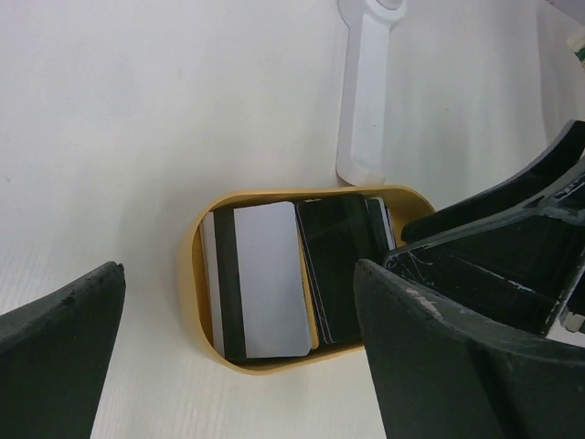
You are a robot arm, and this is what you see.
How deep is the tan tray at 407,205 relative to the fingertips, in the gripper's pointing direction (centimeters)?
Something like 11.1cm.
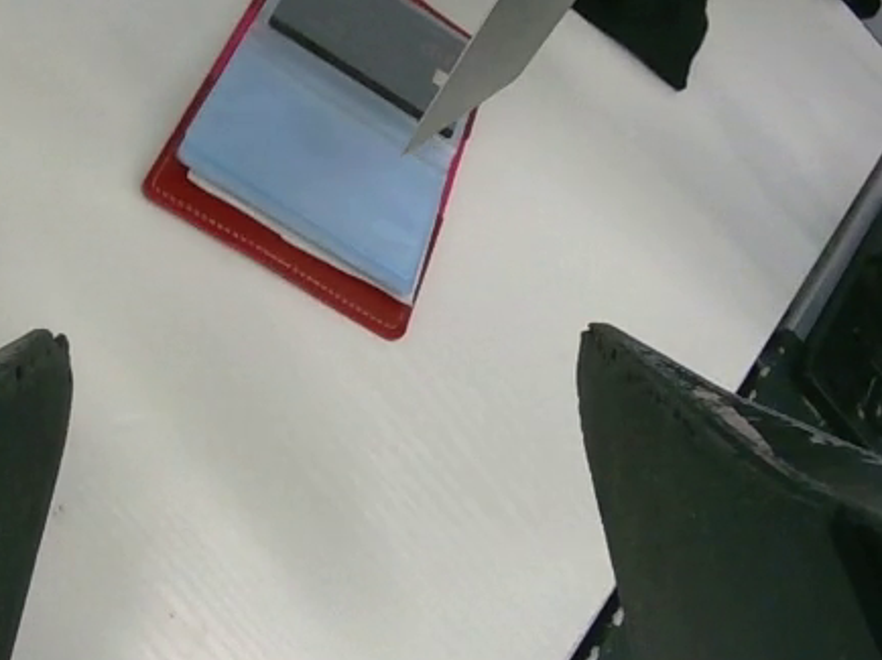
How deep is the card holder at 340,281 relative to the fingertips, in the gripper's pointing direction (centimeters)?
Something like 10.1cm.
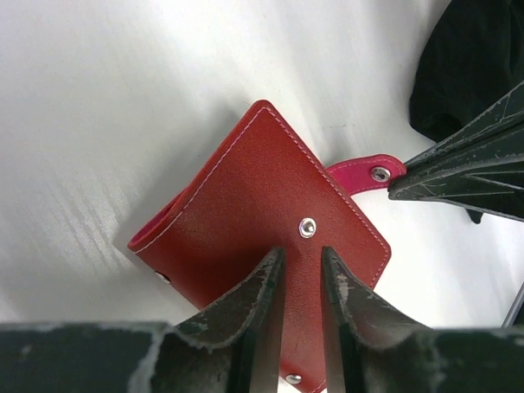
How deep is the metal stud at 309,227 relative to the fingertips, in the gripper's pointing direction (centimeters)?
Something like 1.5cm.
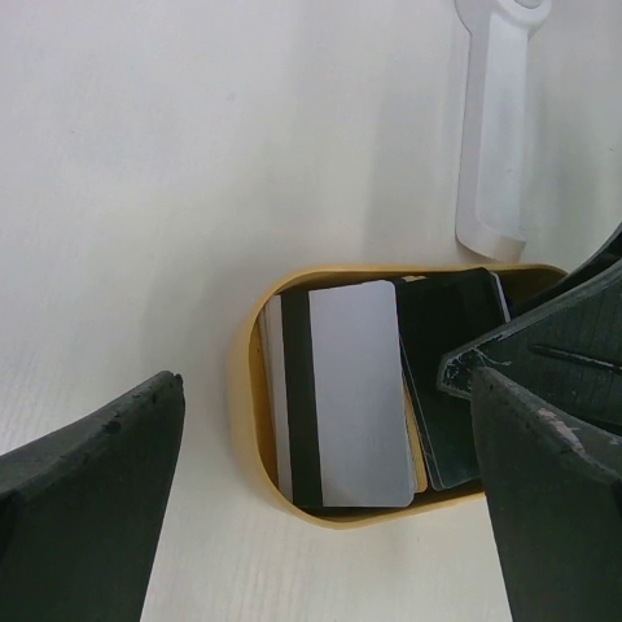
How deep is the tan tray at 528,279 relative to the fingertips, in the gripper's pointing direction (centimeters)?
Something like 10.5cm.
